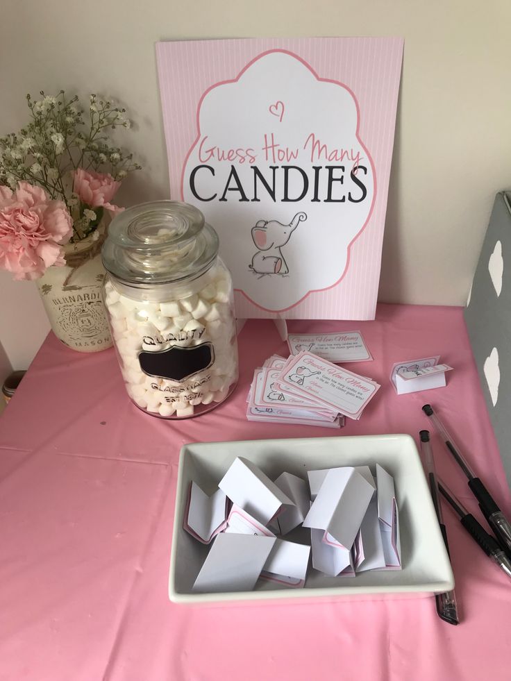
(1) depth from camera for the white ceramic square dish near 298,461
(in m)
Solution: About 0.656 m from the camera.
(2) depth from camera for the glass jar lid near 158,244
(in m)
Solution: About 0.650 m from the camera.
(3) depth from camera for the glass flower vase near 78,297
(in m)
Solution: About 0.752 m from the camera.
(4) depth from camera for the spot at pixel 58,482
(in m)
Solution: About 0.679 m from the camera.
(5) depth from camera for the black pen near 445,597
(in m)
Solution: About 0.582 m from the camera.
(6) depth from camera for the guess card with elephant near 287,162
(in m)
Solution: About 0.715 m from the camera.
